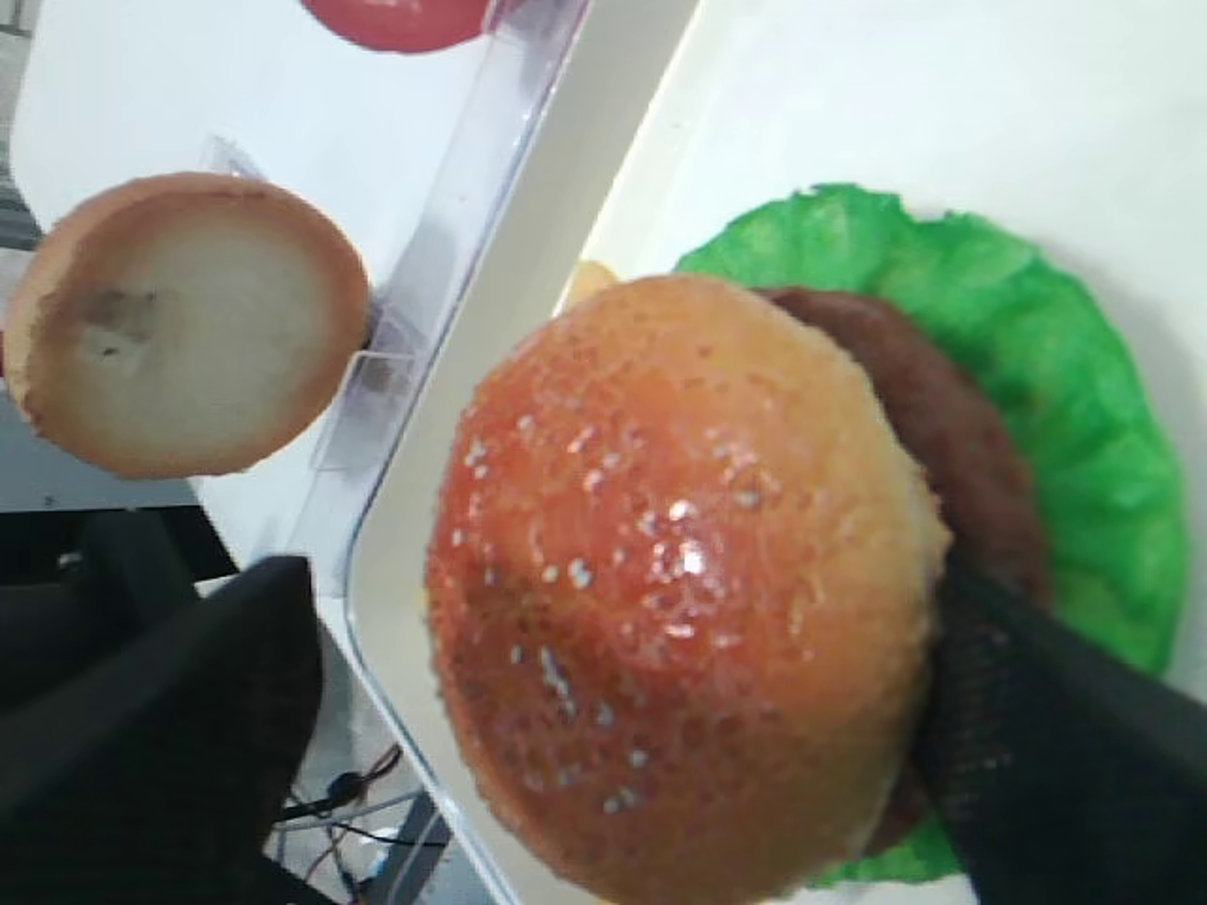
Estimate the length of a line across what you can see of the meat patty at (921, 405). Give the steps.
True size ~ 5.2 cm
Endpoints: (830, 291), (1047, 564)
Size in the image = sqrt((1047 - 830)**2 + (564 - 291)**2) = 349 px
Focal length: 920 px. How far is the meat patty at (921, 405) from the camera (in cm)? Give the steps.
Distance from the camera = focal length * true size / size in the image = 920 * 5.2 / 349 = 13.7 cm
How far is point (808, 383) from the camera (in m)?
0.104
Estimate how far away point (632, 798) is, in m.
0.102
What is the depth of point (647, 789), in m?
0.101
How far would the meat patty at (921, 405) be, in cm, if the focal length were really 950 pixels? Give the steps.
Distance from the camera = focal length * true size / size in the image = 950 * 5.2 / 349 = 14.2 cm
